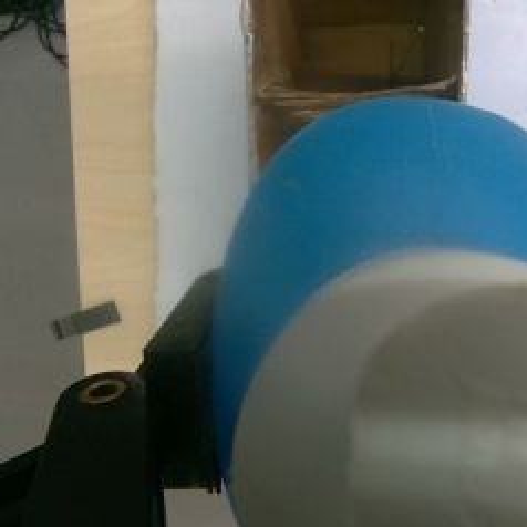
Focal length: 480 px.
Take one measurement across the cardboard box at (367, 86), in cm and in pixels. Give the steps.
Real span ≈ 10.5 cm
Edge pixels: (249, 86), (466, 86)
Apparent span = 466 - 249 = 217 px
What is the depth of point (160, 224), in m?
0.42
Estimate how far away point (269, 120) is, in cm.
25.9
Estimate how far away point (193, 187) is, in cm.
41.6
